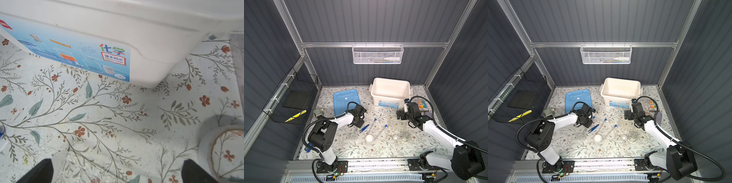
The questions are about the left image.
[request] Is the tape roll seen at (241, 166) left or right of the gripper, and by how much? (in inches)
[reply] Right: 7.0 in
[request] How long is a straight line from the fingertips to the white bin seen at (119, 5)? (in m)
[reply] 0.097 m
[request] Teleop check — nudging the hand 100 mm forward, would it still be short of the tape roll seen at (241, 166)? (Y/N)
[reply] N
